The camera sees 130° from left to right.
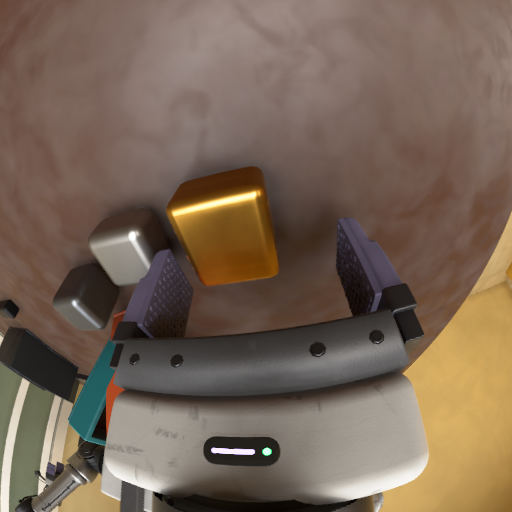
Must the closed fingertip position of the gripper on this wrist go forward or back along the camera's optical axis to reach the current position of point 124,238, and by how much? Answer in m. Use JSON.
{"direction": "back", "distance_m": 0.018}

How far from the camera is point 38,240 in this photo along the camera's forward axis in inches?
5.71

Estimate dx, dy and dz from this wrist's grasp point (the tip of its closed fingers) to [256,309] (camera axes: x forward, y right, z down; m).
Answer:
(0.077, 0.000, 0.049)

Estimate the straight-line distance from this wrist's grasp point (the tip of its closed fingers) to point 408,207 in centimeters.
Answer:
11.6

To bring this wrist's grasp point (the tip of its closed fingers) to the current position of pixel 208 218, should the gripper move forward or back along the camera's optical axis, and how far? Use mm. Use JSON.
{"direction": "back", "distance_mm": 29}

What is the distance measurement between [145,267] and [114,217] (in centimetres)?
4.0

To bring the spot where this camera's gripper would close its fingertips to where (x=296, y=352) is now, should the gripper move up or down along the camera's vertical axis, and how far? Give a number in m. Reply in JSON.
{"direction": "down", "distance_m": 0.025}

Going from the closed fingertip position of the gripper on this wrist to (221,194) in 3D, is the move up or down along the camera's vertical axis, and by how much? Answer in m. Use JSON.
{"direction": "up", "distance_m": 0.029}

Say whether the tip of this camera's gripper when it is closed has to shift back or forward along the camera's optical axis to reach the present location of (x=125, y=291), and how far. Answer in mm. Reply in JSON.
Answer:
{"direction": "forward", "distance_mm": 59}

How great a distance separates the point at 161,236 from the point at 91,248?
0.048 metres

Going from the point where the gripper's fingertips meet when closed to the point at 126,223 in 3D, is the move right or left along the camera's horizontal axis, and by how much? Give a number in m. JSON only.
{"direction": "left", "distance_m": 0.075}

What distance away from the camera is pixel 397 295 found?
6.9 centimetres

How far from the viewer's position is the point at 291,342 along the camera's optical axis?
62 mm

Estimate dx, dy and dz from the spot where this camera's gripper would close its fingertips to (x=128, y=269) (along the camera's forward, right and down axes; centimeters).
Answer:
(-0.2, -8.2, 0.7)

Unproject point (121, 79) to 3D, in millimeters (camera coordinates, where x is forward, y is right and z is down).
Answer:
(79, -71, -94)

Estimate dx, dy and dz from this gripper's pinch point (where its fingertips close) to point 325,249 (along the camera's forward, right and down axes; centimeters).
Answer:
(2.9, 5.1, -0.6)

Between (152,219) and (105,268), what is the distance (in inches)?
1.90

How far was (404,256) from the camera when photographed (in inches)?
6.59

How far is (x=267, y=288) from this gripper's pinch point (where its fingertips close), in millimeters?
63

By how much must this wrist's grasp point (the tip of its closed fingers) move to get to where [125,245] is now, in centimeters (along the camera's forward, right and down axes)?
(-1.5, -7.6, -0.8)
